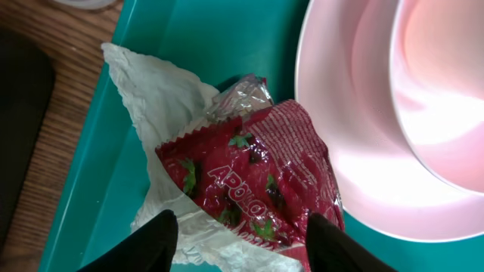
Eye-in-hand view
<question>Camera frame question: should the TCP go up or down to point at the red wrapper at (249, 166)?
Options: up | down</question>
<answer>up</answer>
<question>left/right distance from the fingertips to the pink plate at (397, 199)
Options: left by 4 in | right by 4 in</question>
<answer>right by 4 in</answer>
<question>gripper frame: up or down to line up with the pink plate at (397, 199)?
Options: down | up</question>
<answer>down</answer>
